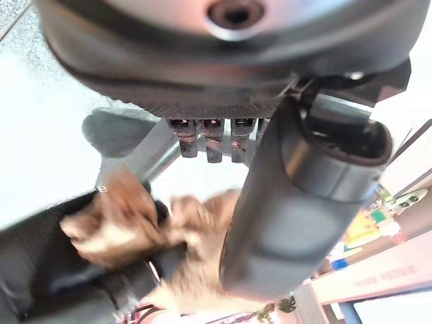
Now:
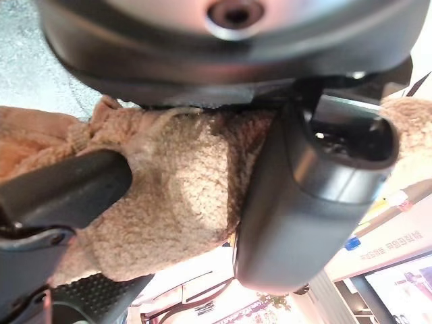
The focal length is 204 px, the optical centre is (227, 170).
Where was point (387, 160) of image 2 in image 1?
on the gripper
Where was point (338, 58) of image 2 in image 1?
on the gripper
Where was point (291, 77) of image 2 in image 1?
on the gripper
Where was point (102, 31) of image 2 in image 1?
on the gripper
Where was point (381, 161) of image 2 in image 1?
on the gripper
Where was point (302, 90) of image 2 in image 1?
on the gripper
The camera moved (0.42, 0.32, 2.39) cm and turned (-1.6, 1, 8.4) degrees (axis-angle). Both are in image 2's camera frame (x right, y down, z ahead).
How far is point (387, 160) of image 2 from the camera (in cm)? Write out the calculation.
In image 1: it moves with the camera, so can't triangulate
Estimated depth ≈ 5.6 cm
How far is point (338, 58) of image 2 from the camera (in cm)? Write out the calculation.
In image 1: it moves with the camera, so can't triangulate
Estimated depth ≈ 5.2 cm
